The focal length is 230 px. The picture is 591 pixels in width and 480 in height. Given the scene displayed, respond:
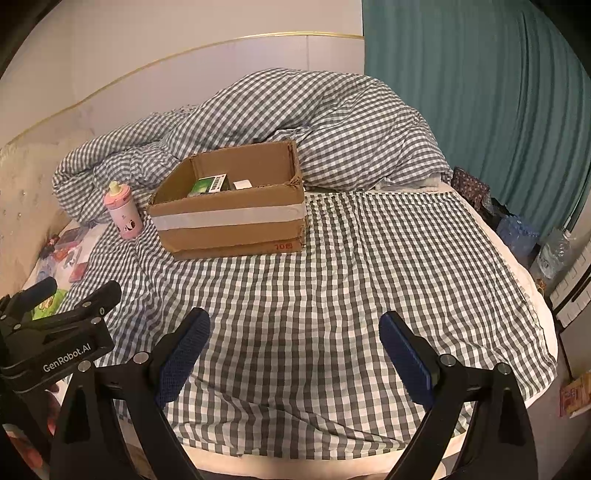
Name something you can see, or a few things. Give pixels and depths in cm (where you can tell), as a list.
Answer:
- teal curtain (480, 91)
- pink bottle (124, 212): 44.8 cm
- cardboard box (229, 229): 35.7 cm

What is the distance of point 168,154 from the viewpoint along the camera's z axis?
488 mm

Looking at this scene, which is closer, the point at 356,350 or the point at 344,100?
the point at 356,350

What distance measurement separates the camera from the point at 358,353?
255mm

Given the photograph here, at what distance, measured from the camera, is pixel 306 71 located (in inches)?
18.61

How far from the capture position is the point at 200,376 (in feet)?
0.804

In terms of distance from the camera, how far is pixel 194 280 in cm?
37.5

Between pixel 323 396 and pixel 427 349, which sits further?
pixel 323 396

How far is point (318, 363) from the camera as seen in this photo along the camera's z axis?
0.824 ft

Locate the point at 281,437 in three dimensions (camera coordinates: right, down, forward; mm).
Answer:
(-15, 203, 174)

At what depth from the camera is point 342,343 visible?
270 millimetres

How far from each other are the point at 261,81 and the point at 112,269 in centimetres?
57.3

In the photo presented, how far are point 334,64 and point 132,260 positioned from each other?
52.81 inches

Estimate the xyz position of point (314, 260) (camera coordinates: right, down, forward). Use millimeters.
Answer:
(34, 27, 395)

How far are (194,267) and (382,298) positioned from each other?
333mm

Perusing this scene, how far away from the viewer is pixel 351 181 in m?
0.526

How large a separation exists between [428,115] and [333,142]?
126.1cm

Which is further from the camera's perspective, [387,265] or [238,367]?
[387,265]
